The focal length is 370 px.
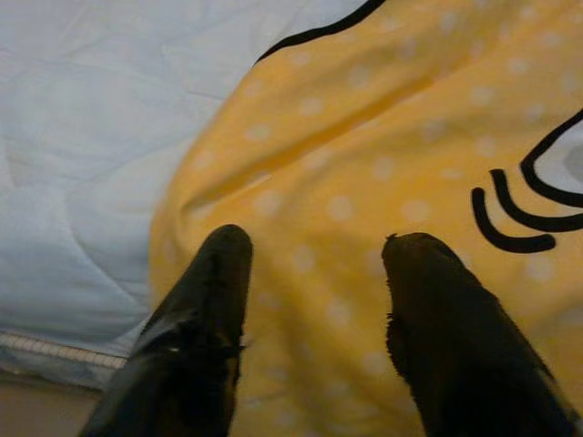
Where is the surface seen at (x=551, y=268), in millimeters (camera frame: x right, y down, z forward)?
(98, 20, 138)

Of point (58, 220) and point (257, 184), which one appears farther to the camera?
point (58, 220)

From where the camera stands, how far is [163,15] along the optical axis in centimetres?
26.8

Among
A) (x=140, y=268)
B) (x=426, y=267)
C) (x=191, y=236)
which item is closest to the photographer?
(x=426, y=267)

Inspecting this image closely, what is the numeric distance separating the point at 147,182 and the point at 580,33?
0.23 metres

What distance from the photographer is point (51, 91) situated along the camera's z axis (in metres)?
0.23

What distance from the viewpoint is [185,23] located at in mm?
260

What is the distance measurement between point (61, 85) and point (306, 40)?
0.551 ft

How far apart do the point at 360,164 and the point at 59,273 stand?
16.1 cm

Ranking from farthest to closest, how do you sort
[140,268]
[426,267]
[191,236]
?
[140,268] → [191,236] → [426,267]

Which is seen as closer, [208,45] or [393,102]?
[393,102]

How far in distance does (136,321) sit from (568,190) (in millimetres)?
213

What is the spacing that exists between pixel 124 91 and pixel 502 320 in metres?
0.24

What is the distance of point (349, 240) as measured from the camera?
13.9cm

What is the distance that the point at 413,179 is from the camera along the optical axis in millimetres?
157

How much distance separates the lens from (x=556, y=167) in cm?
16.2

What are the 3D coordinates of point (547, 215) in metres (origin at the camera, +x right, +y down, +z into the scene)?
(0.105, 0.000, 0.151)

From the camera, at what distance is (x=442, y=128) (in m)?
0.16

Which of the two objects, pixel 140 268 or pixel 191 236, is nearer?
pixel 191 236

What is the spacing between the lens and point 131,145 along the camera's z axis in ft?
0.68

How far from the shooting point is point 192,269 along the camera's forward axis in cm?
7.8

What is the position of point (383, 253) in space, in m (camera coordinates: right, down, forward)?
(0.027, 0.011, 0.107)

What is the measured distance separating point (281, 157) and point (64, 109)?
158mm
